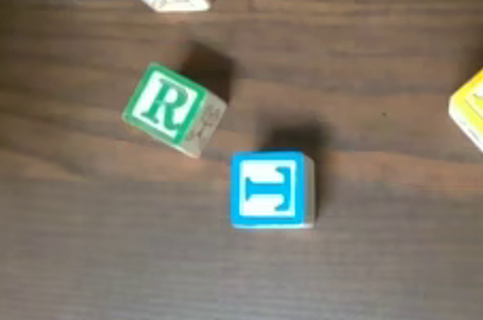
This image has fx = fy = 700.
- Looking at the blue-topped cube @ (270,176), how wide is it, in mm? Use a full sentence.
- Side to side, the width of the blue-topped cube @ (270,176) is about 33 millimetres.
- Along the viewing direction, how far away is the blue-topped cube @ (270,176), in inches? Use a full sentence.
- Along the camera's viewing axis, the blue-topped cube @ (270,176) is 11.1 inches out.
